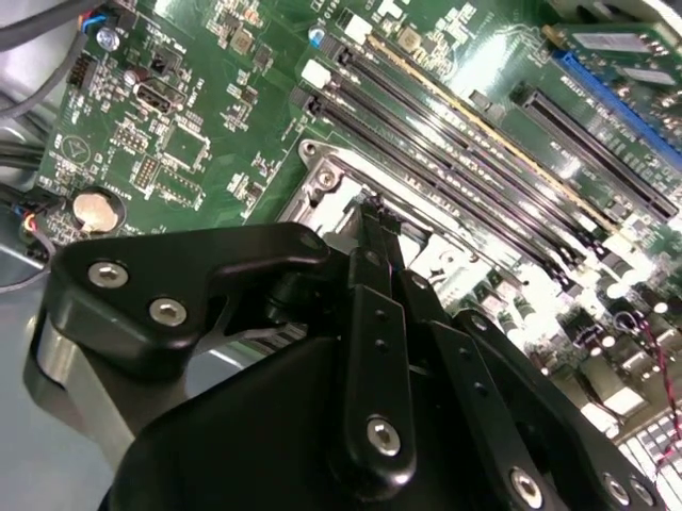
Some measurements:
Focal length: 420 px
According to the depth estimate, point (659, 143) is 167 mm from the camera.
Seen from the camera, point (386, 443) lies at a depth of 63 mm.
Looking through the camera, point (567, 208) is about 189 mm away.
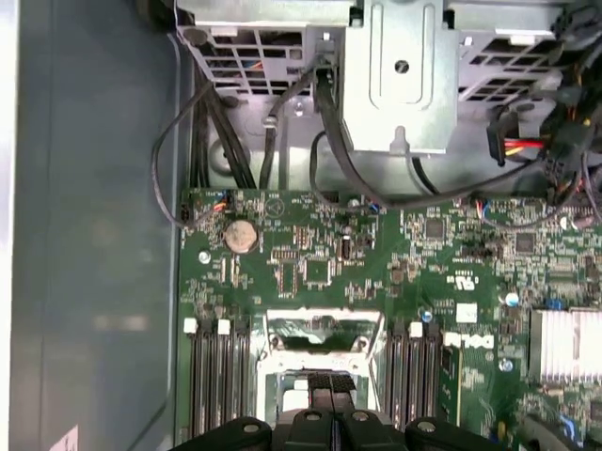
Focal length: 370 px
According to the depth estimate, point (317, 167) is 252 mm from the camera.
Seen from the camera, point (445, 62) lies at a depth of 155 mm.
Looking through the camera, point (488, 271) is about 237 mm away.
